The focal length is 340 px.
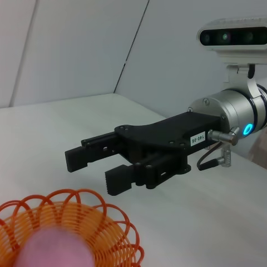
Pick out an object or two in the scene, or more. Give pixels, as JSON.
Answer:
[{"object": "basket", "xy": [117, 223]}, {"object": "peach", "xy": [57, 251]}]

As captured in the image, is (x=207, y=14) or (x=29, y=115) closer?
(x=29, y=115)

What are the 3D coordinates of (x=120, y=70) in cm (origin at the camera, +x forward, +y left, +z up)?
(88.5, 3.4, 16.4)

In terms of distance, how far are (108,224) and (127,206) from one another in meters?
0.109

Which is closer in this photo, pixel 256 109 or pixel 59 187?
pixel 256 109

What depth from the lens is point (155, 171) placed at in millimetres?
271

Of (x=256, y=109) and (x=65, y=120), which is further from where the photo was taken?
(x=65, y=120)

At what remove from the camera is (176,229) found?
1.436 ft

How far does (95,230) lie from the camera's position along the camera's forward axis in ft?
1.097

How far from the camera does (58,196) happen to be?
40.5 cm

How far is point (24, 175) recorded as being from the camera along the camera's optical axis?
420 mm

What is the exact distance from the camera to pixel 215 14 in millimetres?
783

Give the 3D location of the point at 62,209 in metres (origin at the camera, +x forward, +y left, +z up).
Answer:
(0.325, 0.068, -0.074)

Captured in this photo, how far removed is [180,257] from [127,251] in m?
0.101

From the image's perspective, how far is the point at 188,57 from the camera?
827 mm

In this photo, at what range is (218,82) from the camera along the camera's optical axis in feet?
2.653

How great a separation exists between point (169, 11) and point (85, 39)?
0.828 ft

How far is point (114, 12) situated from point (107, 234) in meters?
0.536
